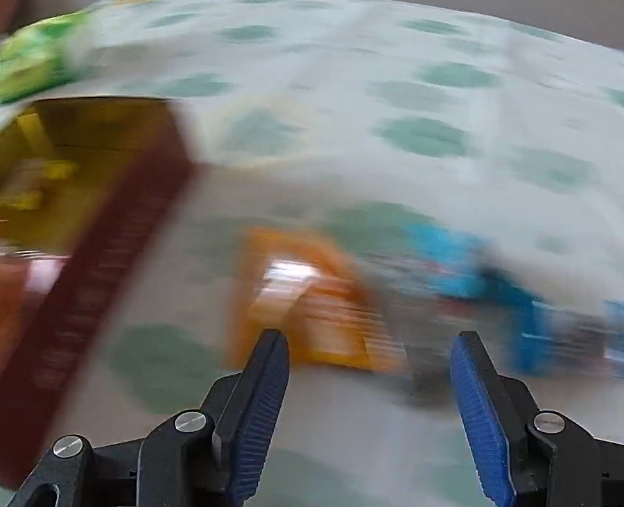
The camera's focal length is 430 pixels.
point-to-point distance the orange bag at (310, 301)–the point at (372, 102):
20 centimeters.
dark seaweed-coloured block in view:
No.
